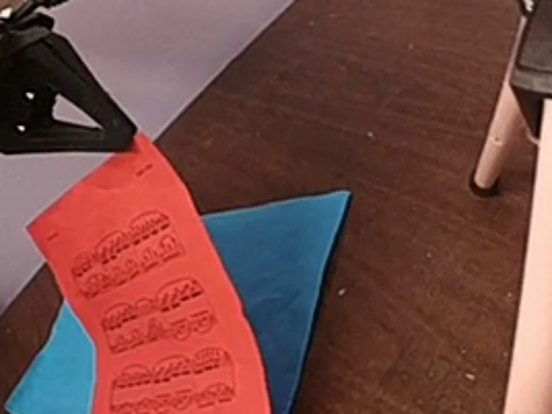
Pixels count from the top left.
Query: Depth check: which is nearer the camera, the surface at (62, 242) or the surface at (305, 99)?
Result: The surface at (62, 242)
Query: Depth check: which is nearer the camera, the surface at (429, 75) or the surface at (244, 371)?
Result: The surface at (244, 371)
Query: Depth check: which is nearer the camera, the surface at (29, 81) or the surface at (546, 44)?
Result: The surface at (546, 44)
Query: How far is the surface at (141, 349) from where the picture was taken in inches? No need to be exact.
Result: Around 19 inches
